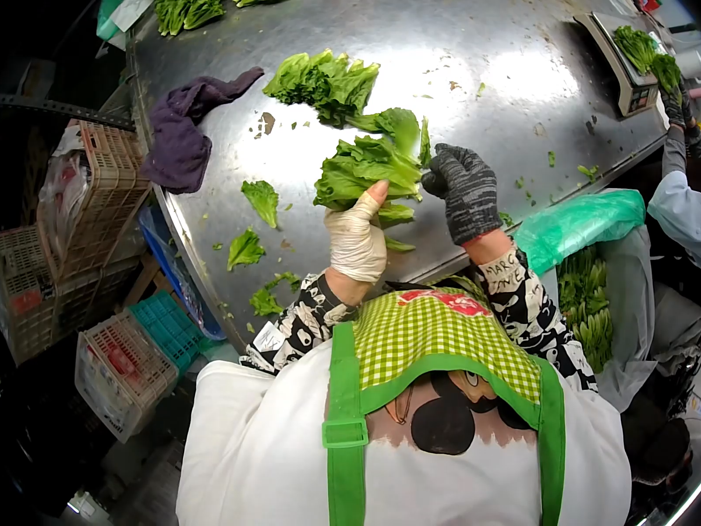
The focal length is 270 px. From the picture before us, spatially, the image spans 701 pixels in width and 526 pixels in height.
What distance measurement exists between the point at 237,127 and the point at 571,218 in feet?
2.049

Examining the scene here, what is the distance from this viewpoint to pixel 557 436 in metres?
0.122

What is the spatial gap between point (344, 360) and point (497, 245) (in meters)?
0.207

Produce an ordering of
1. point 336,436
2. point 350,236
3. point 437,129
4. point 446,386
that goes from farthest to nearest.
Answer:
point 437,129 > point 350,236 > point 446,386 > point 336,436

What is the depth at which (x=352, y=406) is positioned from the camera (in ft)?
0.574

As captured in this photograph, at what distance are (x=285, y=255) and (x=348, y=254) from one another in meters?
0.215

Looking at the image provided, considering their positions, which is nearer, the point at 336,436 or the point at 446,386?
the point at 336,436

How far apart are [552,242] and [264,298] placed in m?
0.515

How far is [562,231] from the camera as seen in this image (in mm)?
347

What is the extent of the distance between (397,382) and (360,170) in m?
0.203

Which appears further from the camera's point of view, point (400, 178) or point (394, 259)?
point (394, 259)

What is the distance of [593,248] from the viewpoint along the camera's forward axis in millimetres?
466

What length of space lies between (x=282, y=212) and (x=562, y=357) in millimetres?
478

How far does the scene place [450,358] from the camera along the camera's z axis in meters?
0.172

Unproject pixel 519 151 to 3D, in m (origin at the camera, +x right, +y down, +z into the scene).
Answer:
(0.320, -0.215, 0.406)

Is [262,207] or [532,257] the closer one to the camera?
[532,257]

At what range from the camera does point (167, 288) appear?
1.251 metres

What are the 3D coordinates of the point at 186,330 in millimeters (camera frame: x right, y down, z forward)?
(-893, 361, 1225)

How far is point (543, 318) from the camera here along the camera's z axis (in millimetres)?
268

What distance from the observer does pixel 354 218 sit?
10.81 inches

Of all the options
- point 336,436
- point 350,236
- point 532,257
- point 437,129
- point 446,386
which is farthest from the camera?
point 437,129

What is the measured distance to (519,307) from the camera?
275 millimetres

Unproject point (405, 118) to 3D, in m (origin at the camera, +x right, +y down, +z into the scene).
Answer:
(0.088, -0.238, 0.389)
